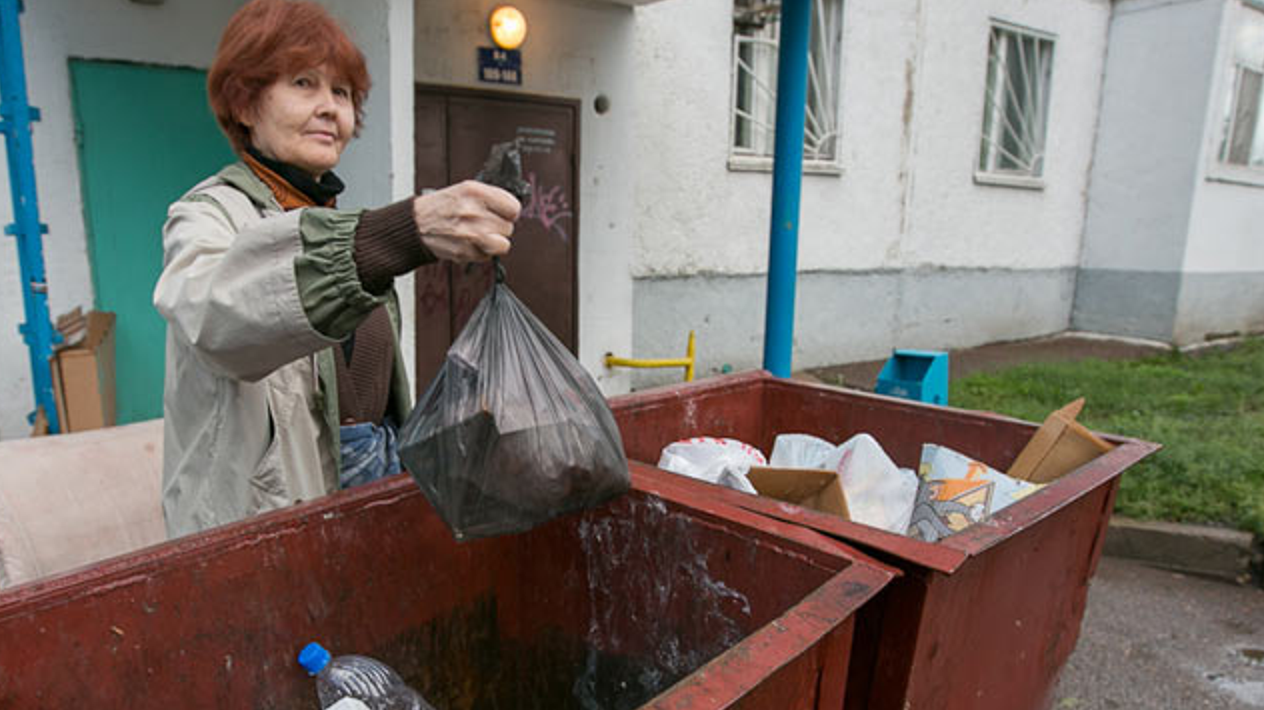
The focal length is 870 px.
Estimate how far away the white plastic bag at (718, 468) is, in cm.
219.3
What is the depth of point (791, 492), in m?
1.80
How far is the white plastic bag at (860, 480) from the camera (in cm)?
193.3
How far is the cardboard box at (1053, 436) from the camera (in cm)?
215.8
